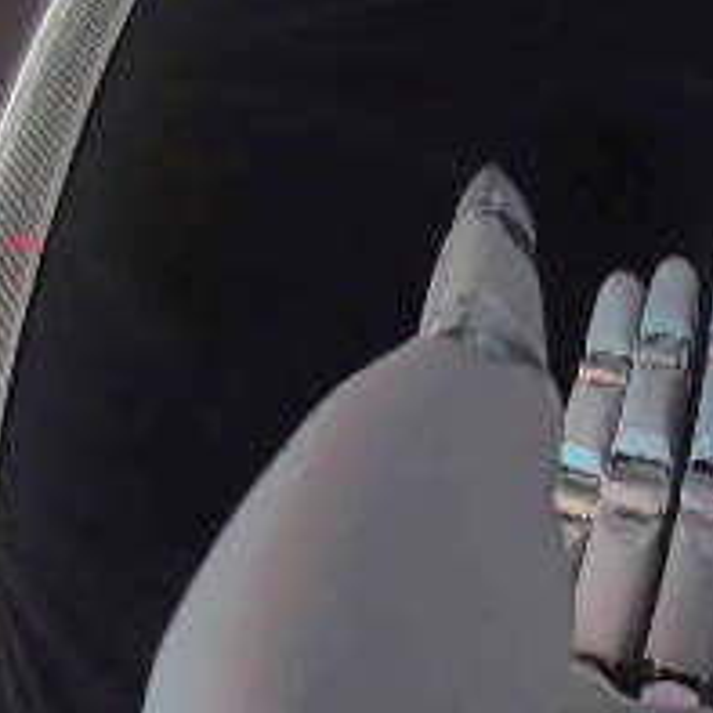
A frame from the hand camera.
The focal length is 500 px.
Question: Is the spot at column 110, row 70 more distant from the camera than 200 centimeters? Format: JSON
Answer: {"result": false}

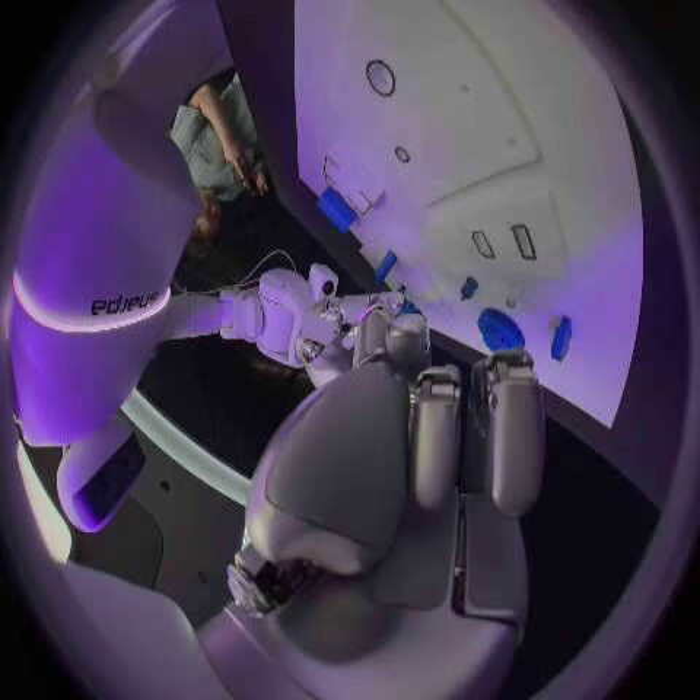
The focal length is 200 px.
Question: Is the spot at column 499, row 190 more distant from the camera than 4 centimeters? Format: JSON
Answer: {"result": true}

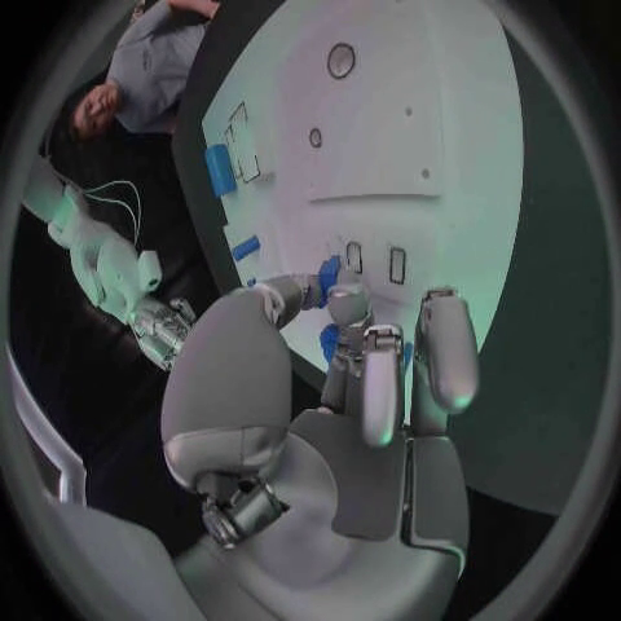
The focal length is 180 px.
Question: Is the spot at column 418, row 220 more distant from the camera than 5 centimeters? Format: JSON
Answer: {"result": true}

